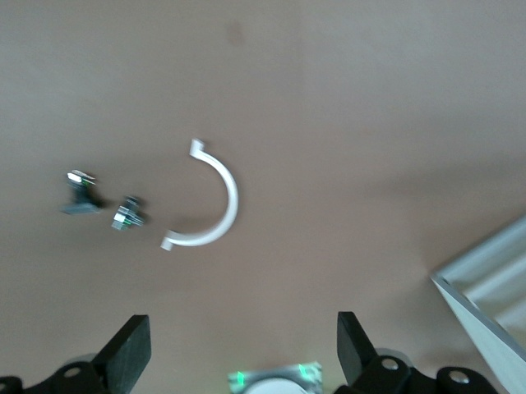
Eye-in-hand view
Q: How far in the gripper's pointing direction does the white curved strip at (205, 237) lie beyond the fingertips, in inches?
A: 14.9 inches in the pointing direction.
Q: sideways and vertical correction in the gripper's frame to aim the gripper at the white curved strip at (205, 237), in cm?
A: The sideways and vertical offset from the gripper's axis to the white curved strip at (205, 237) is 9.2 centimeters to the left and 3.4 centimeters down.
